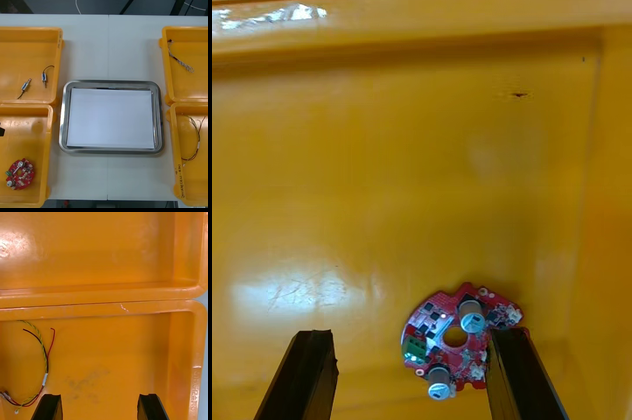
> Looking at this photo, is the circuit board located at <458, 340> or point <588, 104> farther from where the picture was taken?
The circuit board located at <458, 340>
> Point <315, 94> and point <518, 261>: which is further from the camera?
Point <518, 261>
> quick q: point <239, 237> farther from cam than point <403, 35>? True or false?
True
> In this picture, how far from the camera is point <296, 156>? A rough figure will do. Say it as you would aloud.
One hundred ninety-four millimetres
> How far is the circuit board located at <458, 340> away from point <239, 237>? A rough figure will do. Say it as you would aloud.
One hundred sixty-nine millimetres
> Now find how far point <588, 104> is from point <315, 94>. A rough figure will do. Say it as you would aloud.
One hundred fifty-nine millimetres
